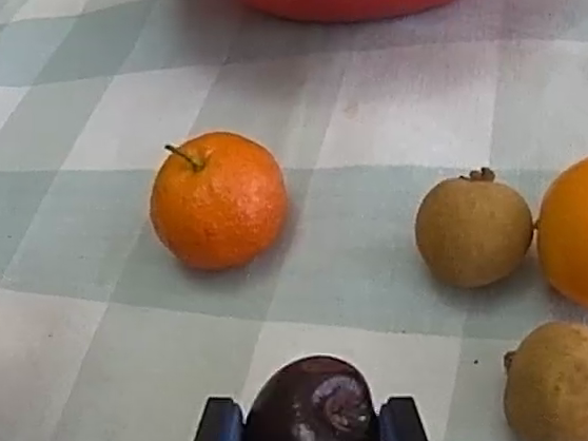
### If the picture were gradually cropped from its left side, which of the tan round fruit at pixel (564, 385) or the stemmed orange mandarin at pixel (218, 199) would survive longer?
A. the stemmed orange mandarin
B. the tan round fruit
B. the tan round fruit

### Suppose the brownish-green round fruit at pixel (472, 225) got nudged directly away from the tan round fruit at pixel (564, 385). Would it move to the right or left in the image?
A. right
B. left
B. left

### Counting pixel rows from the top of the image, which of the brownish-green round fruit at pixel (472, 225) or the tan round fruit at pixel (564, 385) has the higher row index?
A. the tan round fruit
B. the brownish-green round fruit
A. the tan round fruit

### If the stemmed orange mandarin at pixel (218, 199) drifted to the right in the image, would it gain clearance from the brownish-green round fruit at pixel (472, 225)?
A. yes
B. no
B. no

